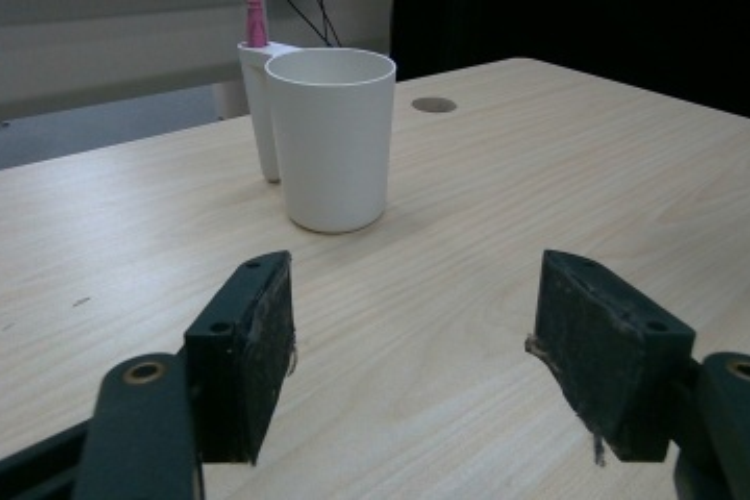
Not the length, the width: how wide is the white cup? about 6.7 cm
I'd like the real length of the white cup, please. about 11.7 cm
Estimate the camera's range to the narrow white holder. about 30.3 cm
